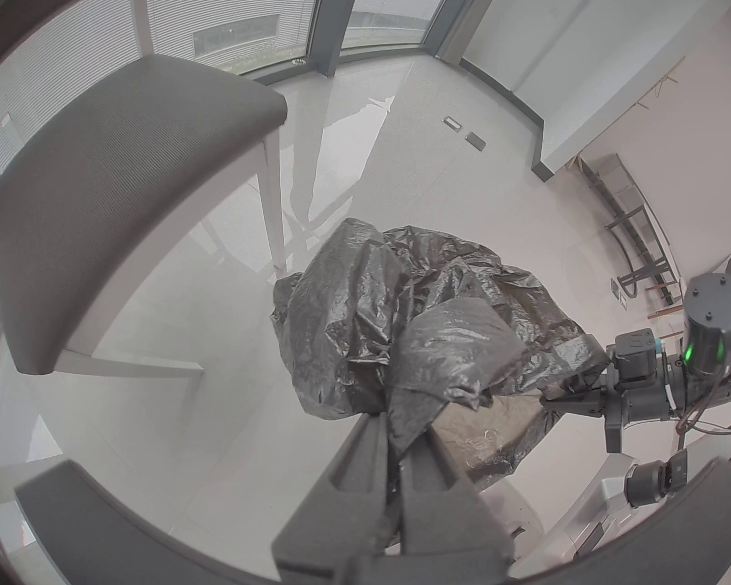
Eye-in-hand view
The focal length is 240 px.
pixel (290, 213) camera depth: 26.0 in
pixel (301, 251) vs pixel (428, 73) nearer camera: pixel (301, 251)
viewer distance to pixel (175, 230): 7.9 in
farther of pixel (471, 208) and pixel (485, 163): pixel (485, 163)
pixel (301, 251) ↔ pixel (471, 208) distance: 28.1 in
pixel (290, 213) → pixel (428, 73) length: 68.2 in
